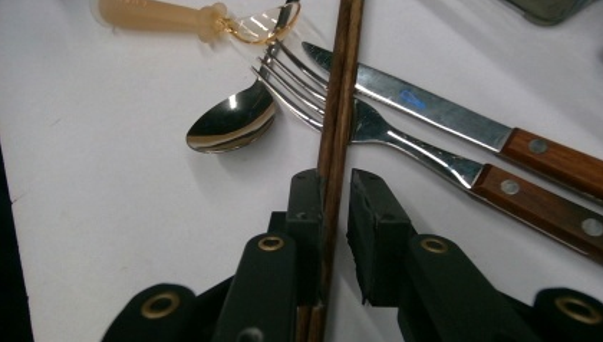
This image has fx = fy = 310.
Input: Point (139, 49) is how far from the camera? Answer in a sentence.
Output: Looking through the camera, point (139, 49) is about 184 mm away.
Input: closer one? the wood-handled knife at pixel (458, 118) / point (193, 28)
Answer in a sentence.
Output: Between the wood-handled knife at pixel (458, 118) and point (193, 28), the one closer to the camera is the wood-handled knife at pixel (458, 118).
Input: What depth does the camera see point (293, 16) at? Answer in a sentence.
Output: Point (293, 16) has a depth from the camera of 173 mm.
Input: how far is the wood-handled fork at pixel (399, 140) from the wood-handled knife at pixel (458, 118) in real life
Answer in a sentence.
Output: The real-world distance between the wood-handled knife at pixel (458, 118) and the wood-handled fork at pixel (399, 140) is approximately 26 mm.
